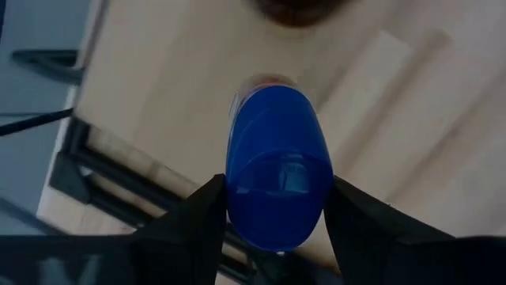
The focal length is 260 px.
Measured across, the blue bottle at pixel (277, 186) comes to 38mm.
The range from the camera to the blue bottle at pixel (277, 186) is 89mm.
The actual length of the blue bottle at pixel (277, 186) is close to 67mm.
